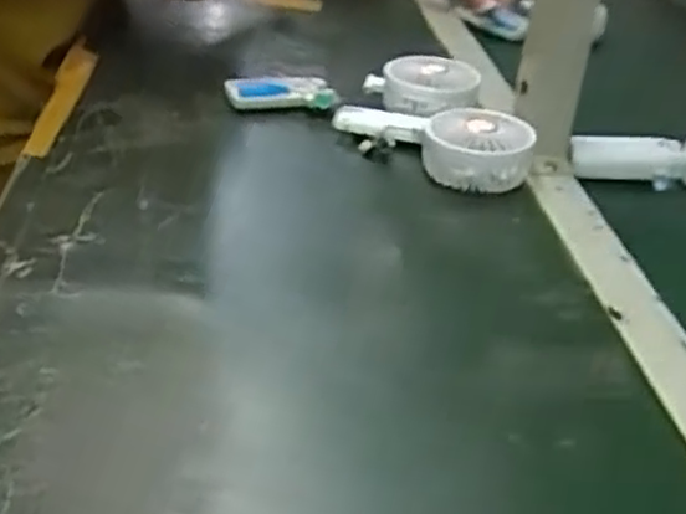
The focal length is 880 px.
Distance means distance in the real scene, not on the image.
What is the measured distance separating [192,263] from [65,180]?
143 millimetres

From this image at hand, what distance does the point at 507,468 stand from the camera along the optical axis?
455mm

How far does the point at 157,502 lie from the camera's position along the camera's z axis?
15.92 inches

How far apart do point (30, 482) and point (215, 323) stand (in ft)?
0.519

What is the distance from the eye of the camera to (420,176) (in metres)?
0.736

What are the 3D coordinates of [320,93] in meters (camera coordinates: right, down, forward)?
(-0.021, -0.153, 0.823)

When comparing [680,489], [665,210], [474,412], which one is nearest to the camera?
[680,489]

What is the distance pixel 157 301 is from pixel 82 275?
5.8cm

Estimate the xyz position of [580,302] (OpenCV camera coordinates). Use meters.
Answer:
(0.153, 0.029, 0.559)

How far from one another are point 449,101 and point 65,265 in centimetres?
36.1

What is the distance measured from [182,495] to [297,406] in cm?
9.2

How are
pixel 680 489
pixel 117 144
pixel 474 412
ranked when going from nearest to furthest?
1. pixel 680 489
2. pixel 474 412
3. pixel 117 144

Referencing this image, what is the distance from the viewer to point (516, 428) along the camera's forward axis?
459mm

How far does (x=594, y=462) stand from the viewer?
1.453 ft

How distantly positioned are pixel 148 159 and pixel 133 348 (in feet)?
0.876

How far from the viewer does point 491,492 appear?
45.7 cm

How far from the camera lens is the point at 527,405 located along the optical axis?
0.465 m

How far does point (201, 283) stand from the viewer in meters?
0.562

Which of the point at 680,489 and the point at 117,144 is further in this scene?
the point at 117,144

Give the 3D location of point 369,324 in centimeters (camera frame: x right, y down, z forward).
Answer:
(1.7, 4.3, 55.4)

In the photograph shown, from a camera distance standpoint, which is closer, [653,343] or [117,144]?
[653,343]

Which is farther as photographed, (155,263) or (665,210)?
(665,210)

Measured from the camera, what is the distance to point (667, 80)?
1069 mm
